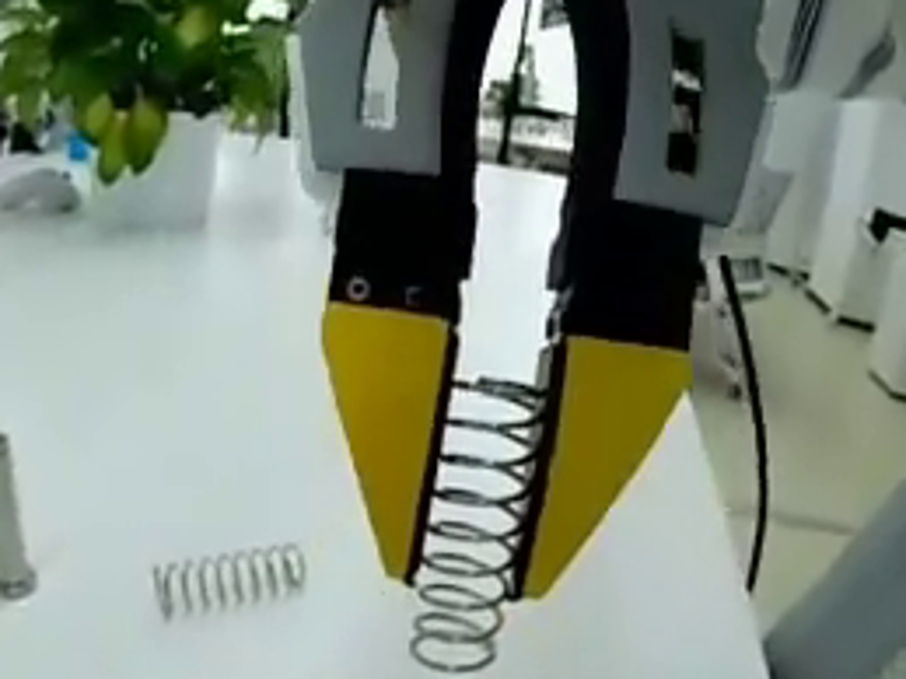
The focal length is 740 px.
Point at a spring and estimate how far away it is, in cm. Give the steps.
Position in the image: (250, 575)
Endpoints: (155, 593), (306, 565)
Span in the image = √((306 − 155)² + (593 − 565)²) = 154 px
Physical span ≈ 5.5 cm
Depth = focal length × physical span / span in the image = 740 × 5.5 / 154 = 26.4 cm
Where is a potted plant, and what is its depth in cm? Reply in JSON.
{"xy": [155, 50], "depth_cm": 64.4}
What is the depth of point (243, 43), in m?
0.681
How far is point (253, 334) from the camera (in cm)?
49.0
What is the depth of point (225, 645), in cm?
22.6
